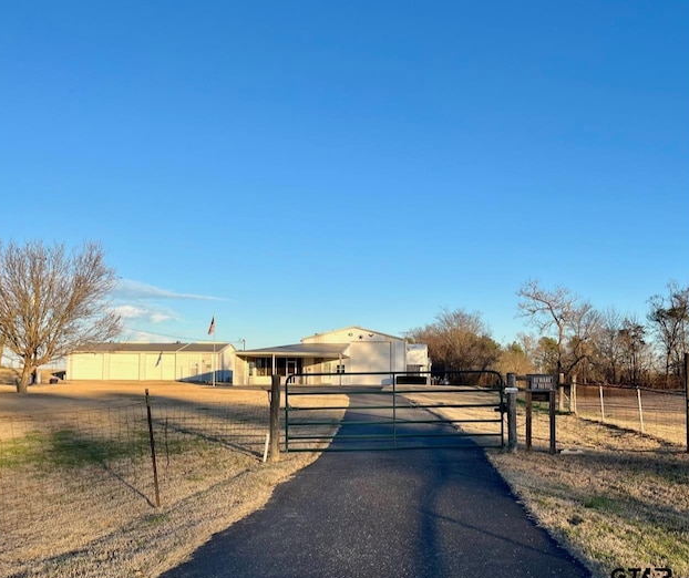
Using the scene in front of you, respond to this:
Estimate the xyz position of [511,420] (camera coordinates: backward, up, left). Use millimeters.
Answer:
(-10451, -2228, -2826)

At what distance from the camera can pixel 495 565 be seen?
475 centimetres

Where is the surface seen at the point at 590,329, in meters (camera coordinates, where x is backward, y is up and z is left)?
(-45.48, -2.99, -18.18)

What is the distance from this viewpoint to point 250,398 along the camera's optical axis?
28.9 meters

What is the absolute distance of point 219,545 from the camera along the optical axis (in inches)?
212

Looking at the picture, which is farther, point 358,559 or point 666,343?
point 666,343

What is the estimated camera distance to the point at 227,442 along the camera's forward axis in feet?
42.0

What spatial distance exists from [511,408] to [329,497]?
4528 millimetres

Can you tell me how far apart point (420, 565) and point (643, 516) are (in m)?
2.84

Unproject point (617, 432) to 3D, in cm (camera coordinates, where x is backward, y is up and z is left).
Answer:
(-1463, -341, -648)

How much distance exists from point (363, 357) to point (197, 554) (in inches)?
1824

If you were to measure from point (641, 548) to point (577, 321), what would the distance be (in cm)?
4140

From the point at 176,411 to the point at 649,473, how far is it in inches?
628

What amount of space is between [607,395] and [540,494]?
31.3m

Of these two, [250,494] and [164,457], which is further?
[164,457]

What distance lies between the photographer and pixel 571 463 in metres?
9.44

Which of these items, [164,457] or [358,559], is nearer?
[358,559]

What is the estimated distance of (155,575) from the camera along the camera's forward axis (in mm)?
4669

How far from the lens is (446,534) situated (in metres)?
5.56

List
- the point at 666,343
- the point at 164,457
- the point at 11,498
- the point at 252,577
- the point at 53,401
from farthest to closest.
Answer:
the point at 666,343
the point at 53,401
the point at 164,457
the point at 11,498
the point at 252,577

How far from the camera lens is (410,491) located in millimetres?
7424

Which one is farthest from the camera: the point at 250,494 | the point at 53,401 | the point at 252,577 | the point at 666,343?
the point at 666,343

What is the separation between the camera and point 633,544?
5.21 meters
